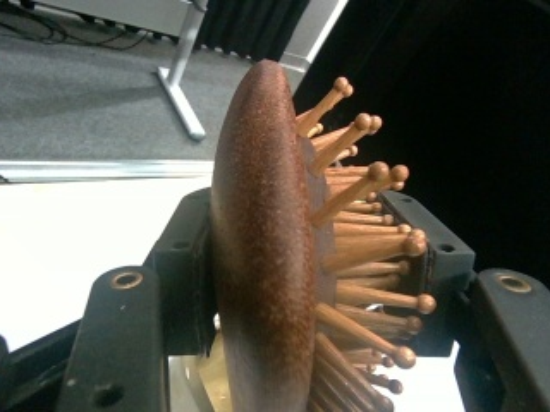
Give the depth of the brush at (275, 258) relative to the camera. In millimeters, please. 68
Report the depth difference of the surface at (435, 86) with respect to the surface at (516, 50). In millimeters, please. 189
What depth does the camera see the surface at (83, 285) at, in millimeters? 260
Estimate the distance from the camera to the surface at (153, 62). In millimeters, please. 1793
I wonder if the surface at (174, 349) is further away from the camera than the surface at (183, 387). Nope.
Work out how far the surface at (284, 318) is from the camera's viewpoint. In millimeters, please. 66
